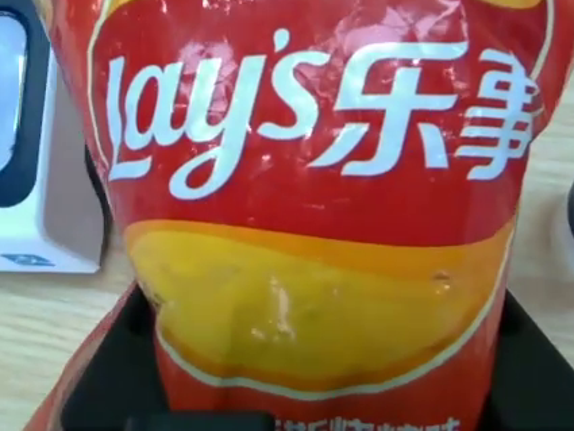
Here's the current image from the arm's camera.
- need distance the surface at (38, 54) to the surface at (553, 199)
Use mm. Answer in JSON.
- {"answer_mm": 238}
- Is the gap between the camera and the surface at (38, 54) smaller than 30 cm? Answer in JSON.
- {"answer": true}
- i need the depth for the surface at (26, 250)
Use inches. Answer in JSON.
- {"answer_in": 7.2}
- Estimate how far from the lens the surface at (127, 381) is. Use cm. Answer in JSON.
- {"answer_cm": 7.3}
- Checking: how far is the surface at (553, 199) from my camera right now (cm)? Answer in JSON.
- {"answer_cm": 21.6}
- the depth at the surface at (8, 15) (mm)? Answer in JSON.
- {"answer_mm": 181}
